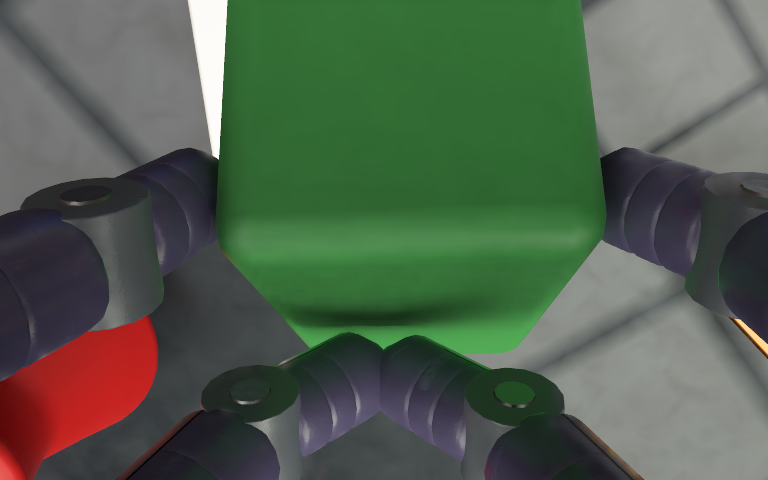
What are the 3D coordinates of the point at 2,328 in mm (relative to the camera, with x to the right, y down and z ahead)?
(-50, 12, 94)

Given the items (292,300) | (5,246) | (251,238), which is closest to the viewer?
(5,246)

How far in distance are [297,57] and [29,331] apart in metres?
0.065

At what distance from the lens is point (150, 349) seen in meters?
0.478

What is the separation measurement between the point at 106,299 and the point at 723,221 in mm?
97

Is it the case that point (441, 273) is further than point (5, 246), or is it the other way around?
point (441, 273)

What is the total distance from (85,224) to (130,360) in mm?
383

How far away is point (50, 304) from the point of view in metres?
0.100

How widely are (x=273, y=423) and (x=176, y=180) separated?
0.048 metres

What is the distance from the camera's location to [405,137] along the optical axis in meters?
0.125

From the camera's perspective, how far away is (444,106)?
0.126 meters

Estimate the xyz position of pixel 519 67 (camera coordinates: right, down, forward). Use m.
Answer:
(0.024, -0.031, 0.128)

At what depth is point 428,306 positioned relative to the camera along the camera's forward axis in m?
0.158

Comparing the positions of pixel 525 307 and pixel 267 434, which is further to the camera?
pixel 525 307

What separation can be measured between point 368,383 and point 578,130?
6.8 centimetres

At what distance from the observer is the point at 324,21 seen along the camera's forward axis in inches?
5.23

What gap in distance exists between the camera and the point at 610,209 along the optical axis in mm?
133

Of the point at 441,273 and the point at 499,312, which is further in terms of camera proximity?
the point at 499,312

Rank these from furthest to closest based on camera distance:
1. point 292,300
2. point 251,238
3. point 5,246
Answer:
point 292,300 > point 251,238 > point 5,246

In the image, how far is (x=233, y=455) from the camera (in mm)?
126

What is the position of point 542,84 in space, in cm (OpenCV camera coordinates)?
(2.8, -2.7, 12.7)

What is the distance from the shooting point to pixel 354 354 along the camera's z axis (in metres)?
0.155
